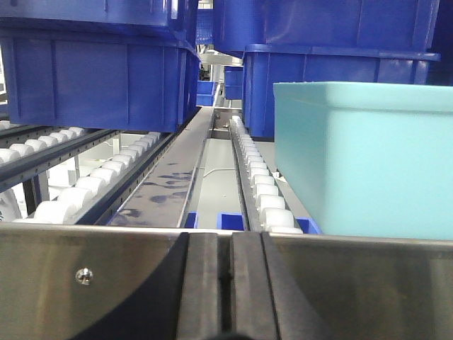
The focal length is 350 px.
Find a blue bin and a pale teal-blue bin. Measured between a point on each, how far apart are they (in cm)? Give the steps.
Blue bin: pixel (400, 25), depth ≈ 64.6 cm
Pale teal-blue bin: pixel (364, 150), depth ≈ 21.7 cm
Difference in the image plane ≈ 33.9 cm
Depth difference = 64.6 - 21.7 = 42.9 cm
Total distance = √(difference in the image plane² + depth difference²) = √(33.9² + 42.9²) = 54.7 cm
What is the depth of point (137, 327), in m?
0.07
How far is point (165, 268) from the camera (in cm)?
9.2
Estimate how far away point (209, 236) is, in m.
0.11
